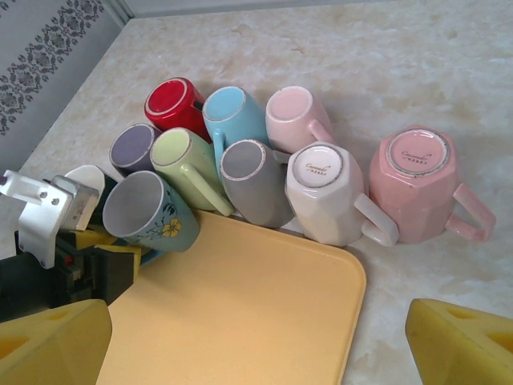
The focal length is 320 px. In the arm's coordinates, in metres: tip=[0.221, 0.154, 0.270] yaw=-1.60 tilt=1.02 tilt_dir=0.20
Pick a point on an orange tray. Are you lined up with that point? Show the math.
Orange tray: pixel (240, 305)
Going straight down, the gripper lands at: (346, 358)
Offset right in the image: about -0.112 m
Offset up in the image: about 0.058 m
Image right, in the arm's axes = (cos(yaw), sin(yaw)) = (cos(-1.60), sin(-1.60)) = (-0.029, -1.000)
Image up, in the arm's axes = (-sin(yaw), cos(yaw)) = (1.000, -0.029)
Move = offset right * image right + offset up * image up = -0.112 * (-0.029, -1.000) + 0.058 * (1.000, -0.029) = (0.061, 0.110) m
Target = tip + move = (0.221, 0.154) + (0.061, 0.110) = (0.282, 0.264) m
Distance to move = sqrt(0.061^2 + 0.110^2) = 0.126 m
Lined up (within 0.02 m)? 0.126 >= 0.02, so no
